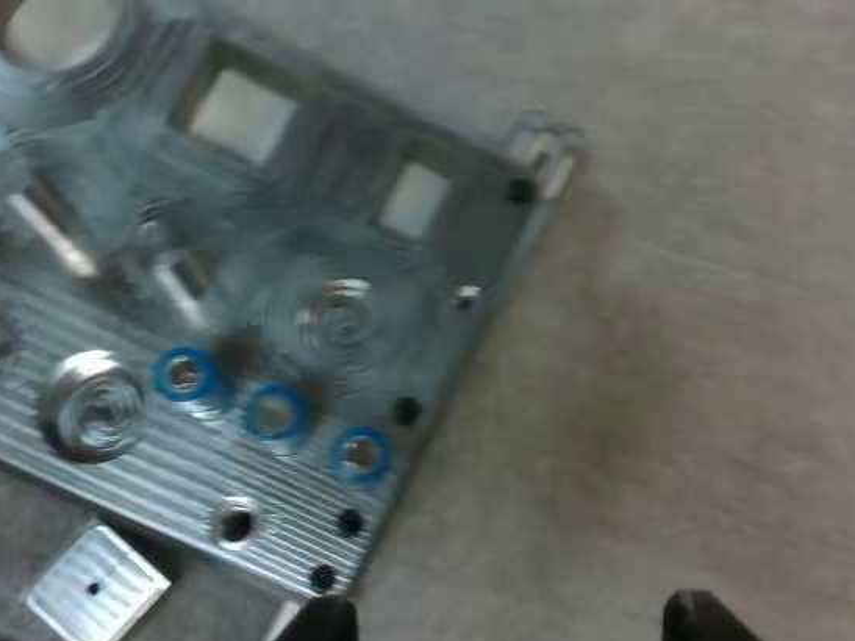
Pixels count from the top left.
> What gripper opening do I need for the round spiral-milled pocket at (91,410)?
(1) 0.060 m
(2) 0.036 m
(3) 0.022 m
(2)
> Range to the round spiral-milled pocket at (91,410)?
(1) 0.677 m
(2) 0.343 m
(2)
